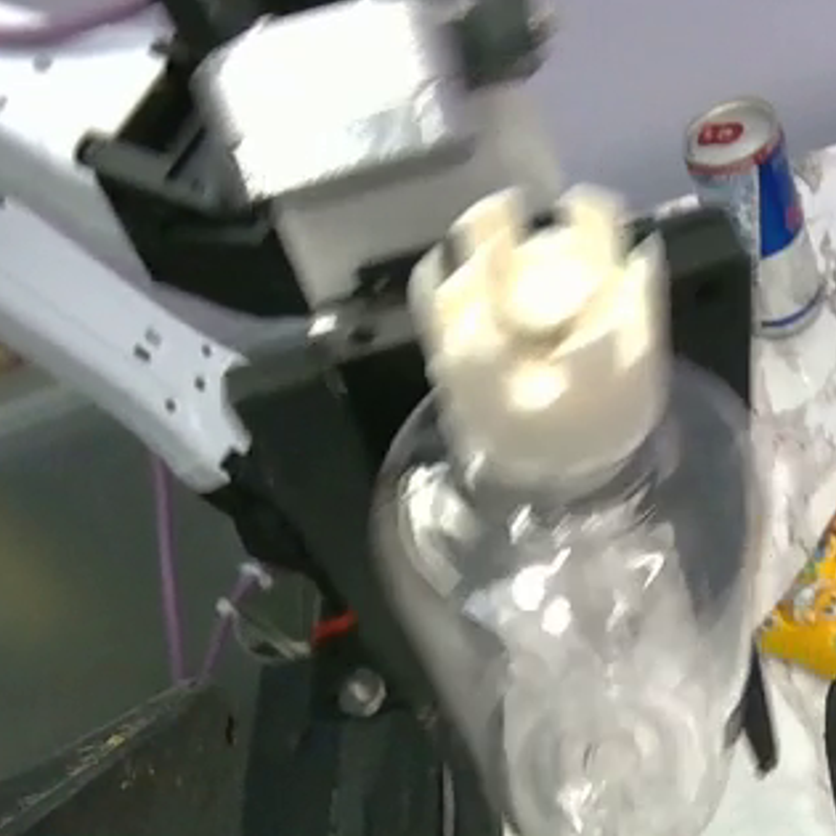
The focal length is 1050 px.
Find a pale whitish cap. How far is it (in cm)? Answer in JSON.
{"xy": [540, 319], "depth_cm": 13.3}
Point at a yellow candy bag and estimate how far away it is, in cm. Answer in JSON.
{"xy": [834, 622], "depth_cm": 49.7}
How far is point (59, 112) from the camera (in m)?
0.323
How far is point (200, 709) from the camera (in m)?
0.136
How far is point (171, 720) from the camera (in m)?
0.126
